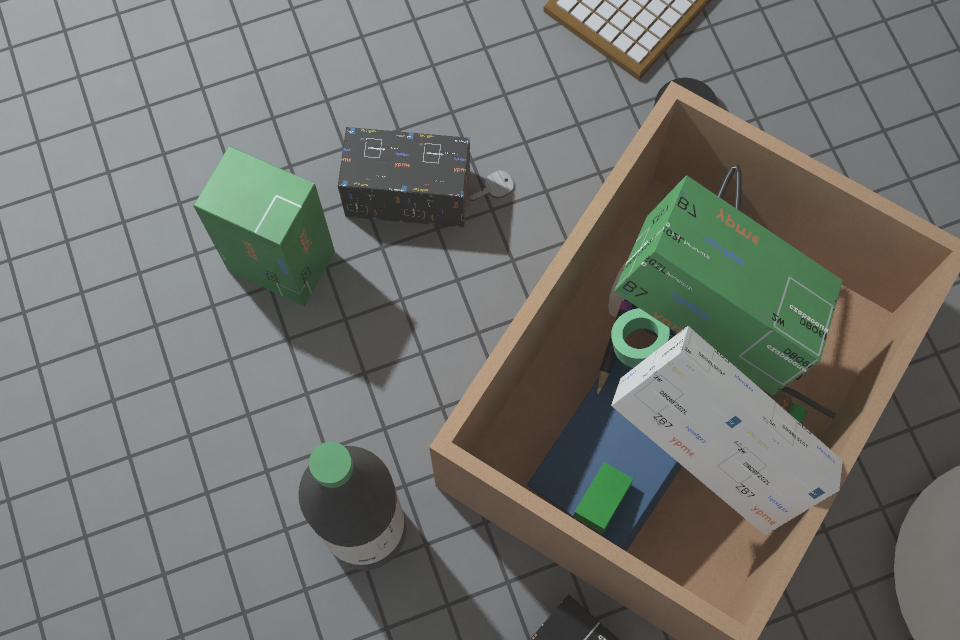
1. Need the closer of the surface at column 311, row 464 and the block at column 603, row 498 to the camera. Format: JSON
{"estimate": "surface at column 311, row 464"}
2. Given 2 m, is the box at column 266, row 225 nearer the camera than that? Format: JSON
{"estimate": true}
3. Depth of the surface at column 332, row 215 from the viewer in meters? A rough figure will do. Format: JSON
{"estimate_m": 1.3}
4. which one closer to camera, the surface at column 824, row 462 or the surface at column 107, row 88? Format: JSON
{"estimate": "surface at column 824, row 462"}
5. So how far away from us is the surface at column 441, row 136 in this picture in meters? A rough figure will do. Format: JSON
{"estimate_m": 1.2}
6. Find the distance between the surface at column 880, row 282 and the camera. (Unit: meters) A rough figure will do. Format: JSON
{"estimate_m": 1.2}
